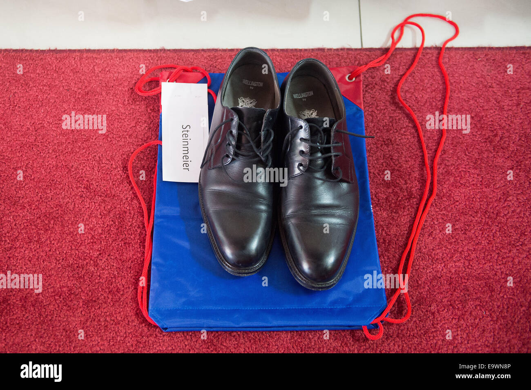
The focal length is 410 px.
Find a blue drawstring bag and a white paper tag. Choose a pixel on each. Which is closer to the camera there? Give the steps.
Blue drawstring bag: at (270, 287), depth ≈ 52.7 cm
White paper tag: at (184, 130), depth ≈ 60.0 cm
Depths: 52.7 < 60.0
Closer to the camera: blue drawstring bag
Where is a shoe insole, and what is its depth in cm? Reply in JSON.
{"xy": [250, 88], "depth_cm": 57.6}
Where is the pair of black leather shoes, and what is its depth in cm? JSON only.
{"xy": [258, 159], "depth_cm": 52.9}
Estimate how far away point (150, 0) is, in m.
0.731
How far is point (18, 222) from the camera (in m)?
0.593
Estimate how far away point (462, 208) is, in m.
0.605
